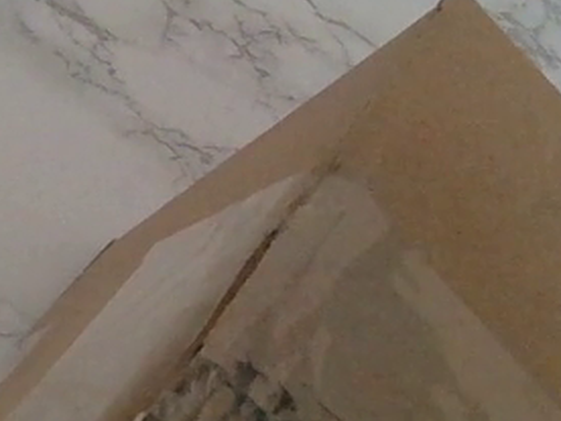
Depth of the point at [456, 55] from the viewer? ~11.0 centimeters.
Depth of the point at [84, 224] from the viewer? ~25.1 centimeters.
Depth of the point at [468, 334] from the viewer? ~9.6 centimeters.
